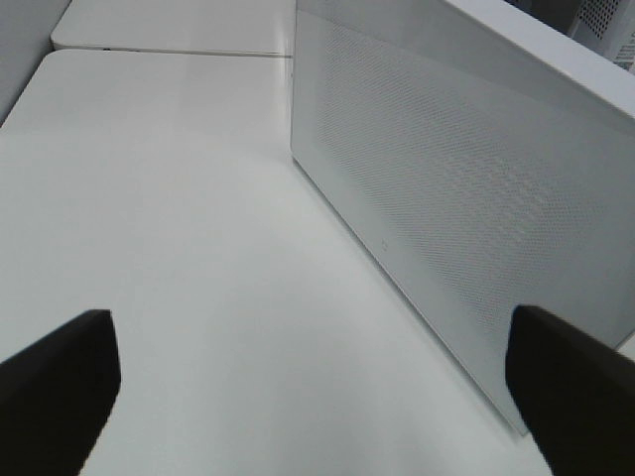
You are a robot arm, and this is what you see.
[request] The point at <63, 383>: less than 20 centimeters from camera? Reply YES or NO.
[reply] YES.
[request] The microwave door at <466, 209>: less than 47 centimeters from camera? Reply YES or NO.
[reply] YES.
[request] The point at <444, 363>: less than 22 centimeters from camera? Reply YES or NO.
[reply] NO.
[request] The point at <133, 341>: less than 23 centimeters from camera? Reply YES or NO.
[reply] NO.
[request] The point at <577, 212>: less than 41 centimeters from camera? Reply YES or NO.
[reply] YES.
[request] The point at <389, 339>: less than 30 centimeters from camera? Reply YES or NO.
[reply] NO.
